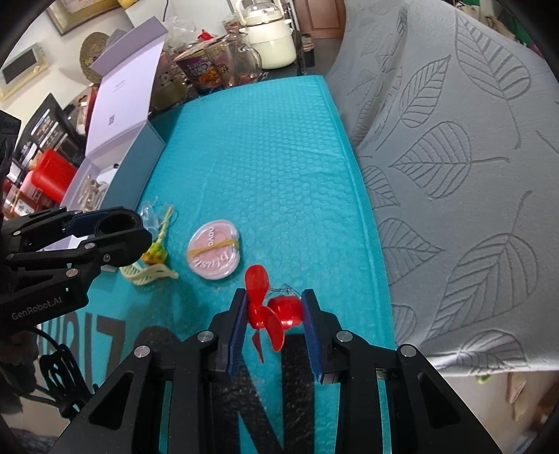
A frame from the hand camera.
What is the direct line distance between the surface at column 294, row 405 and the surface at column 211, row 227?
[1] 1.7 inches
[2] 6.6 inches
[3] 0.9 inches
[4] 3.4 inches
2
Compared with the surface at column 252, row 421, is the surface at column 113, row 303 closer to the camera?
[1] No
[2] Yes
1
Please report the distance between the lens and the surface at column 362, row 81.
[1] 16.5 inches
[2] 8.2 inches
1
Please compute the straight-line distance between the surface at column 209, row 162 and the surface at column 252, row 421.
[1] 31.0 inches
[2] 18.4 inches
[3] 10.9 inches
3
In terms of distance from the camera, does the surface at column 211, row 227 exceed the surface at column 209, row 162?
[1] No
[2] Yes
1
